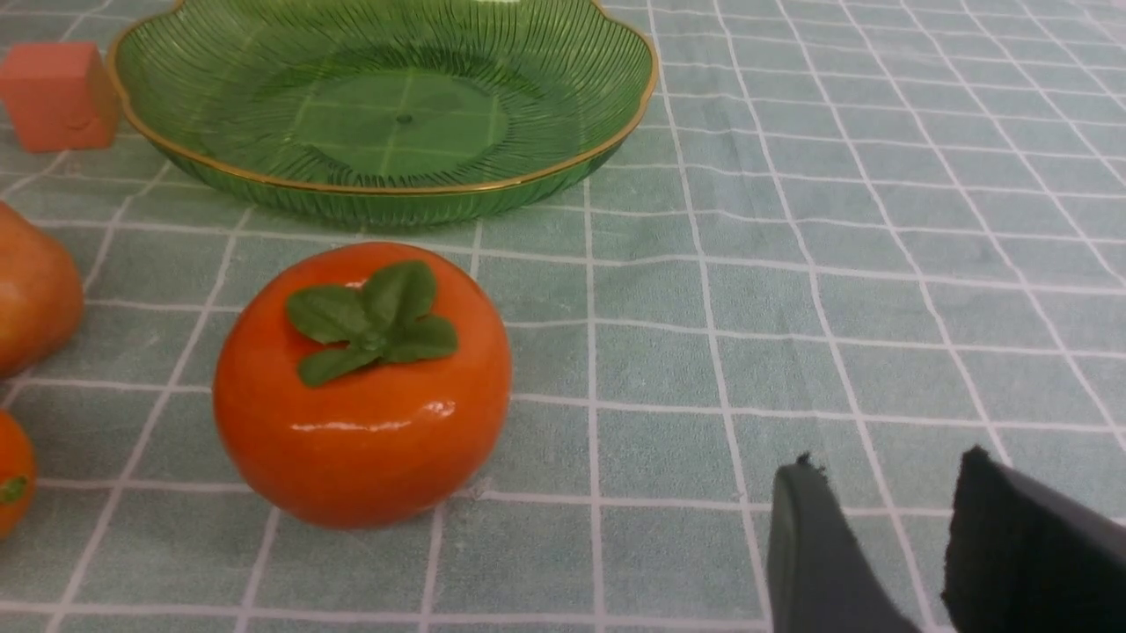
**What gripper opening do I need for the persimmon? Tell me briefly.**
The true width of the persimmon is 8.4 cm.

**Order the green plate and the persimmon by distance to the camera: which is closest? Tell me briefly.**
Depth-wise, of the green plate and the persimmon, the nearer is the persimmon.

